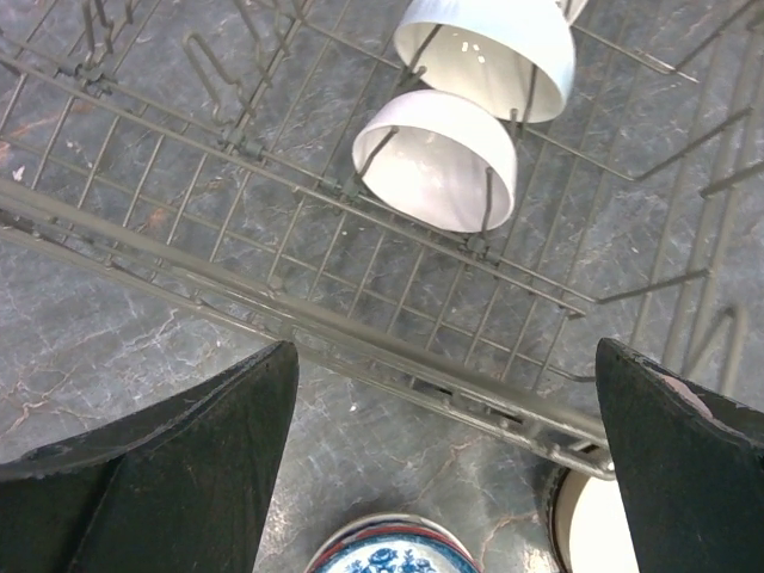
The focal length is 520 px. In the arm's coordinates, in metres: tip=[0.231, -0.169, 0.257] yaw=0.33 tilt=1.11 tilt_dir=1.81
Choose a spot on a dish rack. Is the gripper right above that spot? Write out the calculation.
Dish rack: at (146, 154)
Spot straight below the gripper: (421, 364)
Error right in the picture ≈ -0.182 m
Error up in the picture ≈ 0.166 m
Picture right, in the arm's axes = (cos(yaw), sin(yaw)) = (cos(0.33), sin(0.33)) = (0.946, 0.324)
Picture up, in the arm's axes = (-sin(yaw), cos(yaw)) = (-0.324, 0.946)
Move = error right * picture right + error up * picture up = -0.182 * (0.946, 0.324) + 0.166 * (-0.324, 0.946) = (-0.226, 0.098) m
Target = tip + move = (0.231, -0.169) + (-0.226, 0.098) = (0.005, -0.071) m
Distance to move = sqrt((-0.226)^2 + 0.098^2) = 0.246 m
Lined up (within 0.02 m)? 0.246 >= 0.02, so no
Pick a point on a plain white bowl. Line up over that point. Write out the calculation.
Plain white bowl: at (500, 36)
Spot straight below the gripper: (421, 364)
Error right in the picture ≈ 0.049 m
Error up in the picture ≈ 0.182 m
Picture right, in the arm's axes = (cos(yaw), sin(yaw)) = (cos(0.33), sin(0.33)) = (0.946, 0.324)
Picture up, in the arm's axes = (-sin(yaw), cos(yaw)) = (-0.324, 0.946)
Move = error right * picture right + error up * picture up = 0.049 * (0.946, 0.324) + 0.182 * (-0.324, 0.946) = (-0.013, 0.188) m
Target = tip + move = (0.231, -0.169) + (-0.013, 0.188) = (0.218, 0.019) m
Distance to move = sqrt((-0.013)^2 + 0.188^2) = 0.188 m
Lined up before the move (within 0.02 m)? 0.188 >= 0.02, so no
